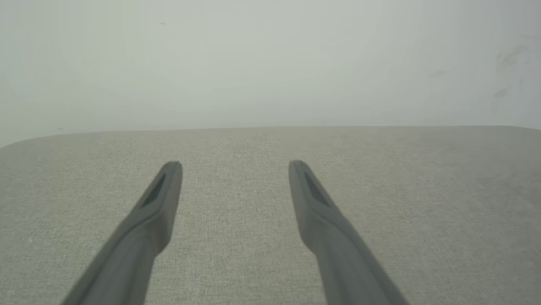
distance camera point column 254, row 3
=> Somewhere near 546 millimeters.
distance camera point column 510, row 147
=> Somewhere near 482 millimeters.
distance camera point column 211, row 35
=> Somewhere near 560 millimeters.
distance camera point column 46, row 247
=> Somewhere near 233 millimeters.
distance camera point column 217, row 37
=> Somewhere near 566 millimeters.
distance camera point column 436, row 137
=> Somewhere near 495 millimeters.
